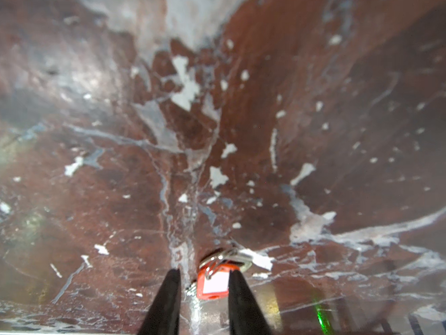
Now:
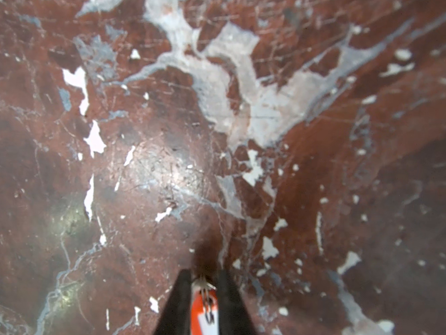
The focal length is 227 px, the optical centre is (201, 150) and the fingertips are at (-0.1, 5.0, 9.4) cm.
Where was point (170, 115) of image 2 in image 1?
[14, 6]
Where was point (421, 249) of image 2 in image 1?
[376, 147]
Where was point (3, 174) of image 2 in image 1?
out of view
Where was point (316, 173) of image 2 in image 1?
[272, 80]
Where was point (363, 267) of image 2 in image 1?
[316, 174]
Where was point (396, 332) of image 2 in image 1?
[337, 218]
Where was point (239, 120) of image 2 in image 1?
[148, 4]
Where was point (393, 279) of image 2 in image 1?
[343, 179]
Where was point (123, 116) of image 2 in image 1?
out of view
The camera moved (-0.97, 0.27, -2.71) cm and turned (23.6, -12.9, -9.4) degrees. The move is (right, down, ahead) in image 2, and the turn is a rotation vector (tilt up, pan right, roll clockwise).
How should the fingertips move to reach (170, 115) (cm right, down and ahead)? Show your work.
Match in image 1: (14, 6)
Lens distortion: small
Without the rotation = (14, 6) rotated by (-23.6, 12.9, 9.4) degrees = (119, 107)
Disparity in x = 119 − 170 = -51 px
Pixels from centre = 119 − 201 = -82 px
Depth = (focal length × move right − pixels from centre × move ahead) / disparity = (227 × (-0.97) − (-82) × (-2.71)) / (-51) = (-220.19 − 222.22) / (-51) = -442.41 / (-51) = 8.7 cm
Right of the camera = (x − centre x) × depth / focal length = (170 − 201) × 8.7 / 227 = -1.2 cm
Down from the camera = (y − centre y) × depth / focal length = (115 − 150) × 8.7 / 227 = -1.3 cm
Offset = (right, down, depth) − fingertips = (-1.2, -1.3, 8.7) − (-0.1, 5.0, 9.4) = (-1.1, -6.3, -0.7) cm
Between the fingers? no
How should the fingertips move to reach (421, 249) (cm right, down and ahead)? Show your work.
Match in image 1: (376, 147)
Lens distortion: small
Without the rotation = (376, 147) rotated by (-23.6, 12.9, 9.4) degrees = (500, 307)
Disparity in x = 500 − 421 = 79 px
Pixels from centre = 500 − 201 = 299 px
Depth = (focal length × move right − pixels from centre × move ahead) / disparity = (227 × (-0.97) − 299 × (-2.71)) / 79 = (-220.19 − (-810.29)) / 79 = 590.1 / 79 = 7.5 cm
Right of the camera ≈ 7.3 cm
Down from the camera ≈ 3.0 cm
Offset = (right, down, depth) − fingertips = (7.3, 3.0, 7.5) − (-0.1, 5.0, 9.4) = (7.4, -2.0, -1.9) cm
Between the fingers? no
